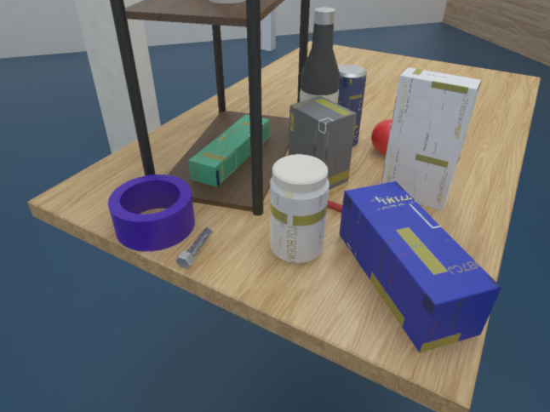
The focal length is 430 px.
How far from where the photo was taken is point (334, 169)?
638mm

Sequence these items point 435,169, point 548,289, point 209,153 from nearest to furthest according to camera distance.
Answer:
point 435,169
point 209,153
point 548,289

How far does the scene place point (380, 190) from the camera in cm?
53.1

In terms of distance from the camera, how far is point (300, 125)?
622 mm

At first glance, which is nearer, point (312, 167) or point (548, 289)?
point (312, 167)

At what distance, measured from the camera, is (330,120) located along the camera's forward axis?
58.5 cm

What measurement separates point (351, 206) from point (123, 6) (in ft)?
1.139

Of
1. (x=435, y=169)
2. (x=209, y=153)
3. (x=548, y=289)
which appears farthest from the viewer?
(x=548, y=289)

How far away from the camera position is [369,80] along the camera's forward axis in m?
1.023

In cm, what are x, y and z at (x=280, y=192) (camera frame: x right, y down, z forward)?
(0.6, -1.5, 47.4)

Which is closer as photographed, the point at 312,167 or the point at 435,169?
the point at 312,167

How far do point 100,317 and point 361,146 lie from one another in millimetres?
1025

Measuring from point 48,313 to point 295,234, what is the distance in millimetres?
1188

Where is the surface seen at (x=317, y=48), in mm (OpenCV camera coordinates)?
(63, -229, 629)

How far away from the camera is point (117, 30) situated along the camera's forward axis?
49.3 cm

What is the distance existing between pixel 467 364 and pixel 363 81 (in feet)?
1.449

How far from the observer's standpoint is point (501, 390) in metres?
1.179

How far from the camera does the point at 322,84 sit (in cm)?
64.5

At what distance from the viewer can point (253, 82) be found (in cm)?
48.9

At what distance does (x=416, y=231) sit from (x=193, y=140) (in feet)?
1.500

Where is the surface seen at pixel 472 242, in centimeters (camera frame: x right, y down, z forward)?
(25.4, 4.6, 56.2)

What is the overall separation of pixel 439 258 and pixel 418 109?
214mm
